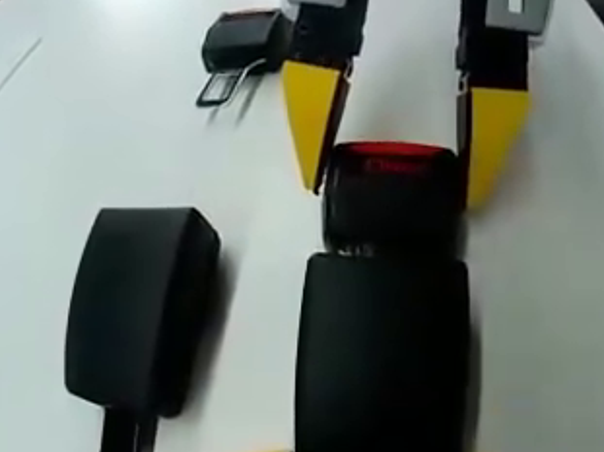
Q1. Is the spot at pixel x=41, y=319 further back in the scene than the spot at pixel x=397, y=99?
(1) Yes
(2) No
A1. 2

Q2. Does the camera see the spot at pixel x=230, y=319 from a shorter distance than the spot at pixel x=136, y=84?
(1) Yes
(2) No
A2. 1

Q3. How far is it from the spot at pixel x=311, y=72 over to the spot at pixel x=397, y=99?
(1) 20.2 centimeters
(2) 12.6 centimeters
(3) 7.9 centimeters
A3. 3

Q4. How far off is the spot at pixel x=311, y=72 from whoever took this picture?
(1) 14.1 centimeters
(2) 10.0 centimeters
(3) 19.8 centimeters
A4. 1

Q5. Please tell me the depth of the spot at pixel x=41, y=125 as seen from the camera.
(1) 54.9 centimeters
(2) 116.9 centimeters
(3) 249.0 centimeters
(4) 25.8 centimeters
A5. 4

